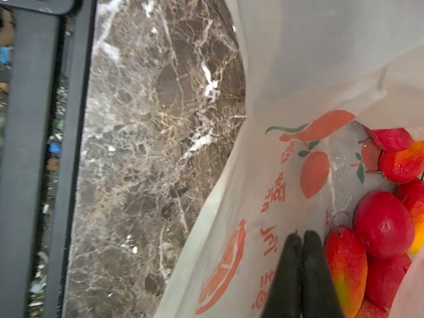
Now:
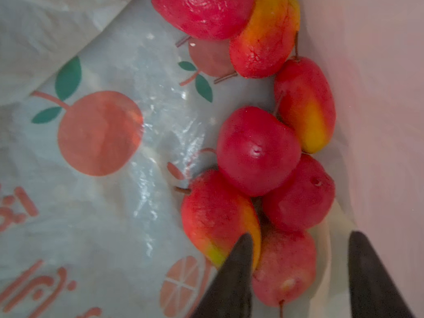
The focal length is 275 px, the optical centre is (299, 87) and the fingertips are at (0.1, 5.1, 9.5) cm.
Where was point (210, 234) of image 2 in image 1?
[345, 269]
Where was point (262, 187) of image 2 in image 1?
[379, 253]
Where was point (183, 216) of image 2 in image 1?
[329, 245]
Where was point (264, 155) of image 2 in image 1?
[388, 234]
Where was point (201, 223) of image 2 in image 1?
[343, 258]
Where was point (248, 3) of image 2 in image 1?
[410, 141]
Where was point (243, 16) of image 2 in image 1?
[404, 146]
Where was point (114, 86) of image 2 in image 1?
[327, 152]
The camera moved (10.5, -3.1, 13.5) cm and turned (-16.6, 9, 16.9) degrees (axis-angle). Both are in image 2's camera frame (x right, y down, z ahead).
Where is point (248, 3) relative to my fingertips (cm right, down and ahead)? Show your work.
Match in image 1: (410, 141)
Lens distortion: small
Corrected for the turn = (410, 141) rotated by (16.6, -9, -16.9) degrees = (362, 34)
Parallax in x = 362 - 248 = 114 px
Pixels from centre = 362 - 299 = 63 px
Depth = (focal length × move right - pixels from centre × move ahead) / parallax = (275 × 10.5 - 63 × 13.5) / 114 = (2887.5 - 850.5) / 114 = 2037 / 114 = 17.9 cm
Right of the camera ≈ -3.3 cm
Down from the camera ≈ -5.1 cm
From the fingertips = (right, down, depth) - fingertips = (-3.3, -5.1, 17.9) - (0.1, 5.1, 9.5) = (-3.4, -10.2, 8.4) cm
Would closing now pinch that exact spot? no
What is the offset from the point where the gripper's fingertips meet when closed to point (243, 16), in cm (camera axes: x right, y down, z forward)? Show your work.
Match in image 1: (404, 146)
Lens distortion: small
Corrected for the turn = (404, 146) rotated by (16.6, -9, -16.9) degrees = (357, 40)
Parallax in x = 357 - 243 = 114 px
Pixels from centre = 357 - 299 = 58 px
Depth = (focal length × move right - pixels from centre × move ahead) / parallax = (275 × 10.5 - 58 × 13.5) / 114 = (2887.5 - 783) / 114 = 2104.5 / 114 = 18.5 cm
Right of the camera ≈ -3.8 cm
Down from the camera ≈ -4.4 cm
From the fingertips = (right, down, depth) - fingertips = (-3.8, -4.4, 18.5) - (0.1, 5.1, 9.5) = (-3.9, -9.5, 9.0) cm
Would closing now pinch that exact spot? no
